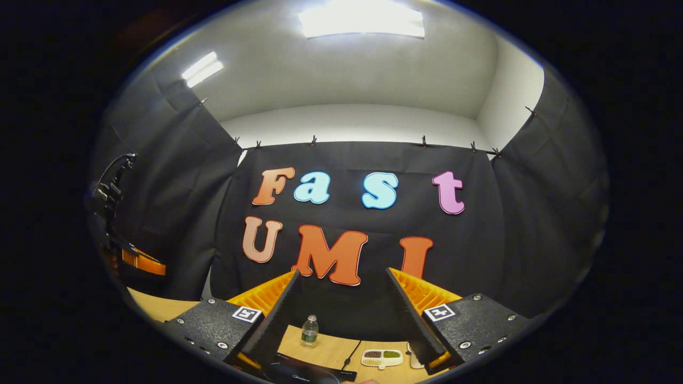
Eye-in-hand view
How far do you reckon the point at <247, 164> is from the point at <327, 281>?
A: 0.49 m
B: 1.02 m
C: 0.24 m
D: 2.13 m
B
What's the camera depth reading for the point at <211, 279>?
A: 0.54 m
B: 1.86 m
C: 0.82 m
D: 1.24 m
C
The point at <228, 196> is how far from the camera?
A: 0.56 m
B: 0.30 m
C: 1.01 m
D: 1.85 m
C
